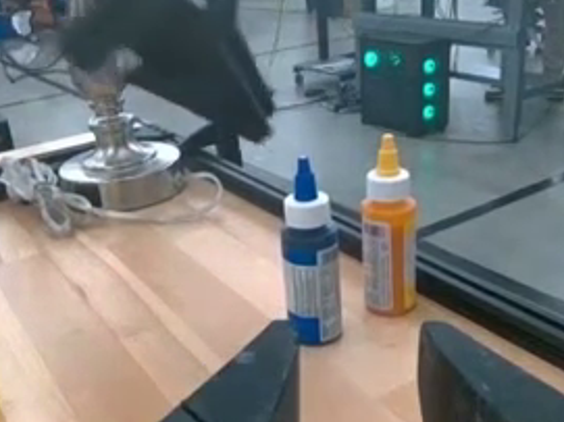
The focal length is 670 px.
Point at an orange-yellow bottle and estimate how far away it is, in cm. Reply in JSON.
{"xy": [388, 206], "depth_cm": 42.7}
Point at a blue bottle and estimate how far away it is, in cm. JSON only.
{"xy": [311, 240], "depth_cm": 39.9}
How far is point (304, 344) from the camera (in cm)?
43.3
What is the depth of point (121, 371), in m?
0.42
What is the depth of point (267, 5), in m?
4.89
